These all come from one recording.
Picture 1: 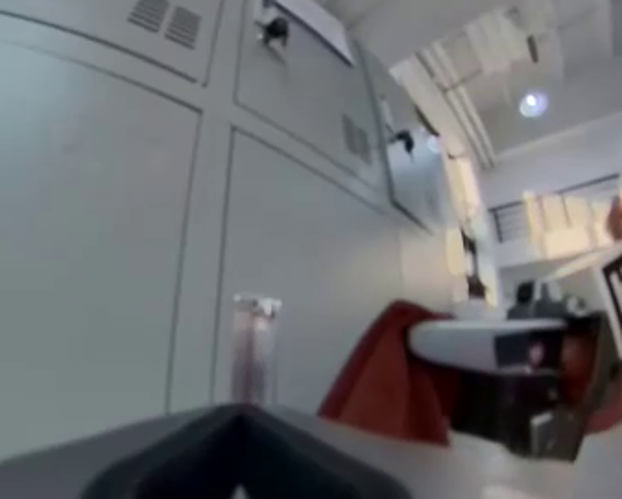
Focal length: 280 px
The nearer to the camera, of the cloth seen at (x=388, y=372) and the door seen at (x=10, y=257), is the door.
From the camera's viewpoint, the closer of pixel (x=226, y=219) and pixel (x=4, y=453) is pixel (x=4, y=453).
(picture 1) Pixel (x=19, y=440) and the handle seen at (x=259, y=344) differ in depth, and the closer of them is pixel (x=19, y=440).
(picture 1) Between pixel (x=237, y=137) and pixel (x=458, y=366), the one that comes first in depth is pixel (x=458, y=366).
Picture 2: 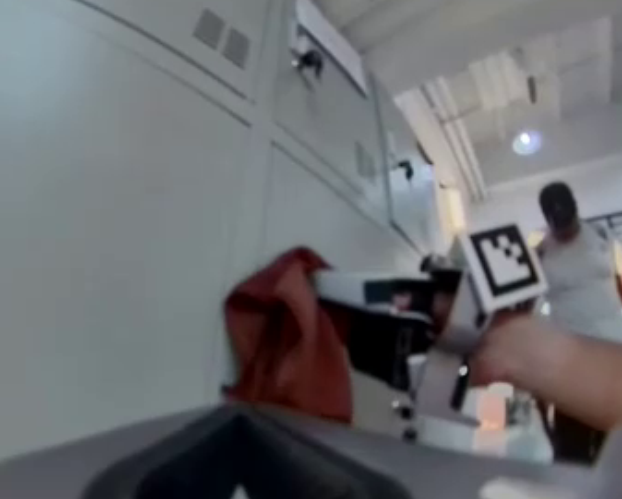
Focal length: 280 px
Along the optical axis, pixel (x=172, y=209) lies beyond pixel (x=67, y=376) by 7.4 cm.
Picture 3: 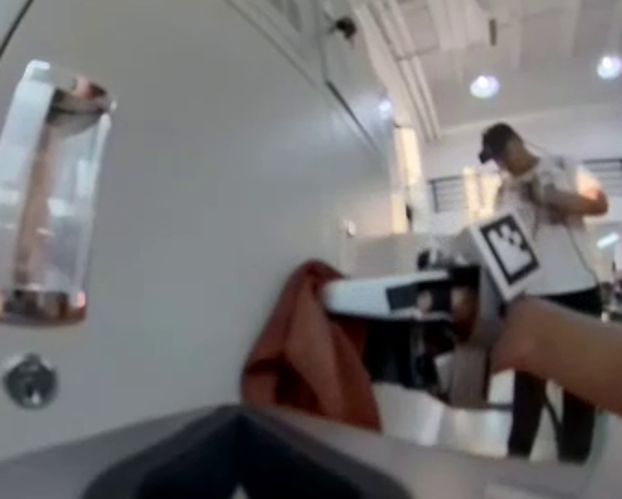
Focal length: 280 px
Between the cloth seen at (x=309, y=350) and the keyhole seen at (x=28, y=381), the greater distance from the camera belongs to the cloth.
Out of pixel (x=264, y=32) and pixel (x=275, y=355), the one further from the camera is pixel (x=264, y=32).
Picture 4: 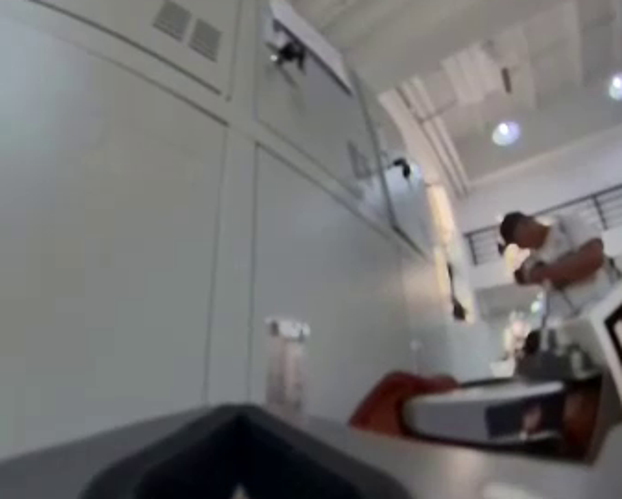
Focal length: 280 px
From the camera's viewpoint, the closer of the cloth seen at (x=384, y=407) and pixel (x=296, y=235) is the cloth seen at (x=384, y=407).
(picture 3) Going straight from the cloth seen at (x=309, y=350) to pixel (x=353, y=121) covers 36.1 cm.
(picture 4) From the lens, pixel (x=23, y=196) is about 8.0 cm away.
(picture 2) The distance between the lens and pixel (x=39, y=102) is 10.8 cm.
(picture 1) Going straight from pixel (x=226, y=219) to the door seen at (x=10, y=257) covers 14.5 cm.
